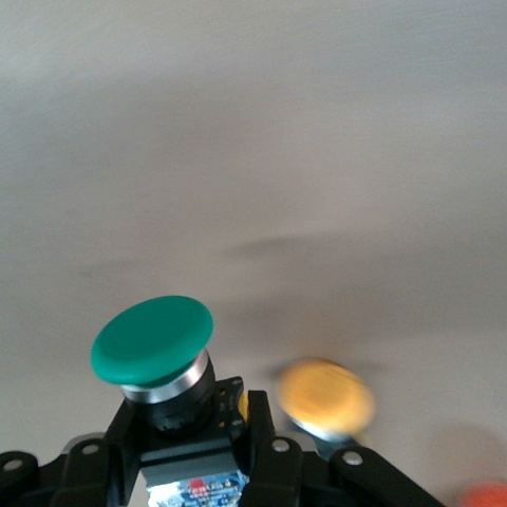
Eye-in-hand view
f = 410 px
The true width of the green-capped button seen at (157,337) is four centimetres.
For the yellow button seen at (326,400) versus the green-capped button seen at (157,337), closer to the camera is the green-capped button.
